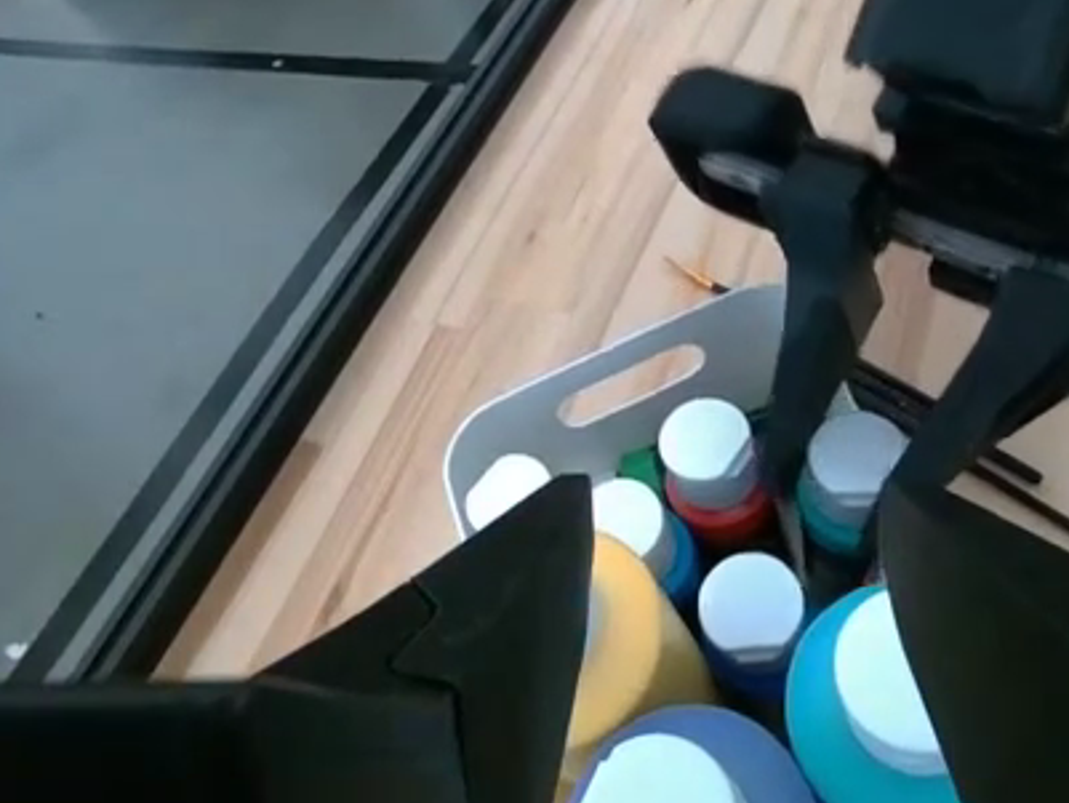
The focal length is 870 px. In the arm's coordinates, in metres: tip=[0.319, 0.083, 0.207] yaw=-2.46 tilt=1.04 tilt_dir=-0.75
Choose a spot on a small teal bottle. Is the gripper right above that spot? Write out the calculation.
Small teal bottle: pixel (865, 745)
Where the gripper would land: (802, 706)
Gap right in the image ~ 0.011 m
Gap up in the image ~ -0.012 m
Image right, in the arm's axes = (cos(yaw), sin(yaw)) = (cos(-2.46), sin(-2.46)) = (-0.777, -0.630)
Image up, in the arm's axes = (-sin(yaw), cos(yaw)) = (0.630, -0.777)
Move = gap right * image right + gap up * image up = 0.011 * (-0.777, -0.630) + (-0.012) * (0.630, -0.777) = (-0.016, 0.002) m
Target = tip + move = (0.319, 0.083) + (-0.016, 0.002) = (0.303, 0.085) m
Distance to move = sqrt((-0.016)**2 + 0.002**2) = 0.016 m
Lined up (within 0.02 m)? 0.016 < 0.02, so yes
